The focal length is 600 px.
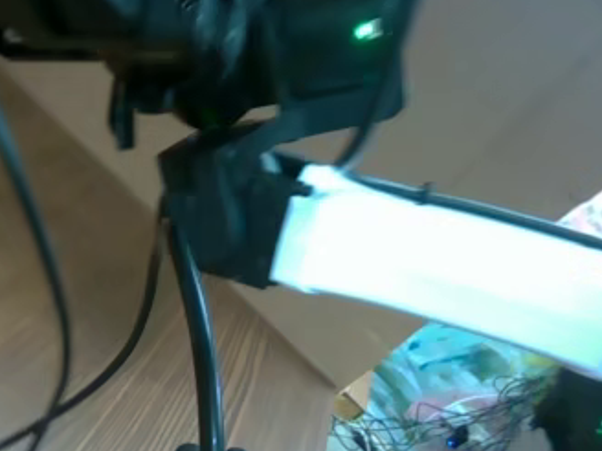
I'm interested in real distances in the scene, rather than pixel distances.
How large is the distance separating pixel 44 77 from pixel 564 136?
731 millimetres

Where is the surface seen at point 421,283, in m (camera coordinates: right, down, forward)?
(0.056, 0.028, 0.295)

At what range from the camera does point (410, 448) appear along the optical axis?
2.565 m

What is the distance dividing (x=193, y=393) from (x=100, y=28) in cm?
57.0

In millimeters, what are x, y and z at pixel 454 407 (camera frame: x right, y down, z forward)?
(624, 757, 2524)

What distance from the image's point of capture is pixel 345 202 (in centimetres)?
28.7

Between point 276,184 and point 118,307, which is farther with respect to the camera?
point 118,307

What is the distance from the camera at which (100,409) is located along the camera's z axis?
56.6 cm

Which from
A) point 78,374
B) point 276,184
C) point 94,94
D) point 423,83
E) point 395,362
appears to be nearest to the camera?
point 276,184

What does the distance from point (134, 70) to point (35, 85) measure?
740 millimetres

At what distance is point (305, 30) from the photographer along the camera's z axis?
10.36 inches

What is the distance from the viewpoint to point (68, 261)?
687mm

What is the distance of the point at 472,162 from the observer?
0.826 m

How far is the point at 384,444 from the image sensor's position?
2486 mm

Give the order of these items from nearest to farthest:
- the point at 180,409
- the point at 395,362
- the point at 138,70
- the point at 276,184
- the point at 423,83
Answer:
the point at 138,70 → the point at 276,184 → the point at 180,409 → the point at 423,83 → the point at 395,362

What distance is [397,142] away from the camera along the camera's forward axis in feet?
2.735

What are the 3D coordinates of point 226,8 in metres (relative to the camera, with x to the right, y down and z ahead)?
(-0.026, -0.074, 0.206)

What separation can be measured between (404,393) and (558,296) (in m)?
2.390

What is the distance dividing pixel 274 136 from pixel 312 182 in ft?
0.095

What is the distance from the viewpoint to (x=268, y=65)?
0.272 metres

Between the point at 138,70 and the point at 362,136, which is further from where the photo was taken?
the point at 362,136

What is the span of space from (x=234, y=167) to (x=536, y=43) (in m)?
0.614

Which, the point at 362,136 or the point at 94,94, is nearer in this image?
the point at 362,136
